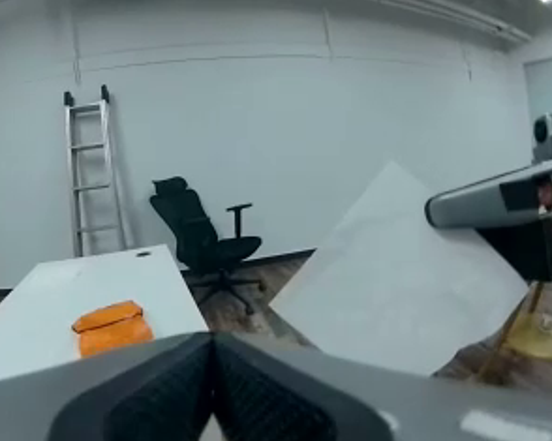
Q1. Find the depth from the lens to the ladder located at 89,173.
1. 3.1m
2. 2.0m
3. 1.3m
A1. 2

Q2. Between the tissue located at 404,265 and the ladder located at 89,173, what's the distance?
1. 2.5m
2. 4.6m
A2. 1

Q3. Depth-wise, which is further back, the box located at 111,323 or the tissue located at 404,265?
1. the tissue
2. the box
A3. 2

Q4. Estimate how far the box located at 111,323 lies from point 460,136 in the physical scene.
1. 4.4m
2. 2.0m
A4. 1

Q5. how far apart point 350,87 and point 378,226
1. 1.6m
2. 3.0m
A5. 2

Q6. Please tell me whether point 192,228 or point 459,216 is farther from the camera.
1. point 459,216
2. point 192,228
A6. 2

